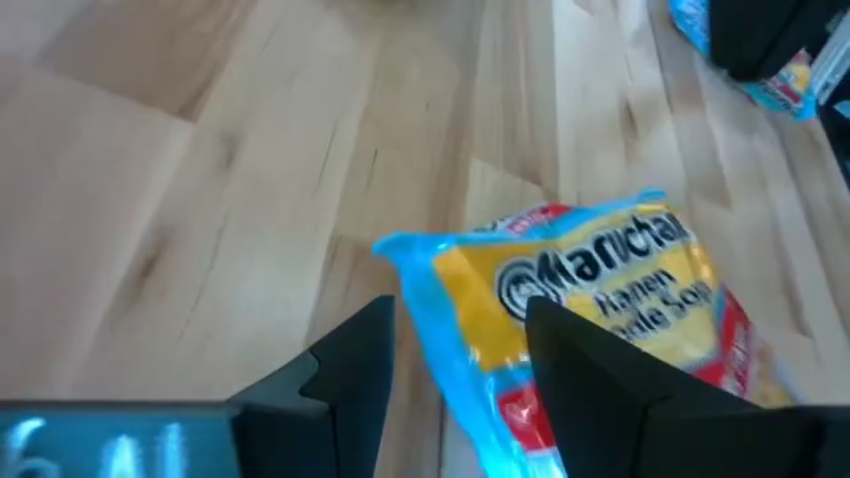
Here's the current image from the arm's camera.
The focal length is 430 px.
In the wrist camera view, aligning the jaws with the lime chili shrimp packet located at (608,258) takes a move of 4.7 cm right and 0.5 cm up.
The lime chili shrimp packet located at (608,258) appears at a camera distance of 13.5 cm.
